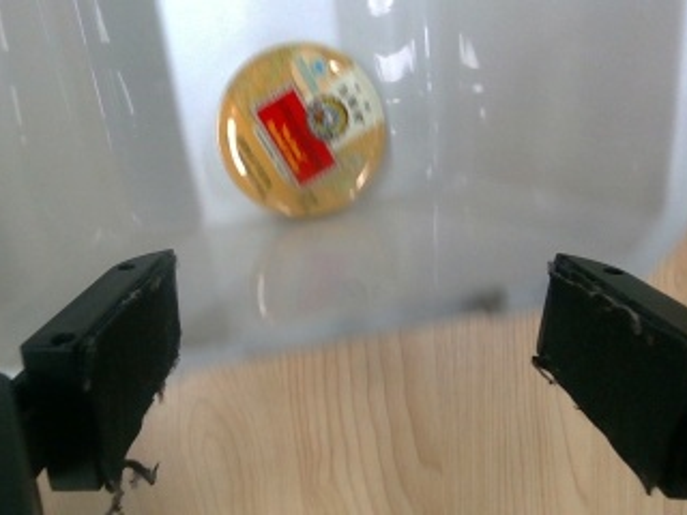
- Looking at this photo, is the tin farther from the camera than pixel (117, 443)? Yes or no?
= Yes
- Measure pixel (252, 80) to pixel (149, 237), straight line. Answer in inches.
= 3.6
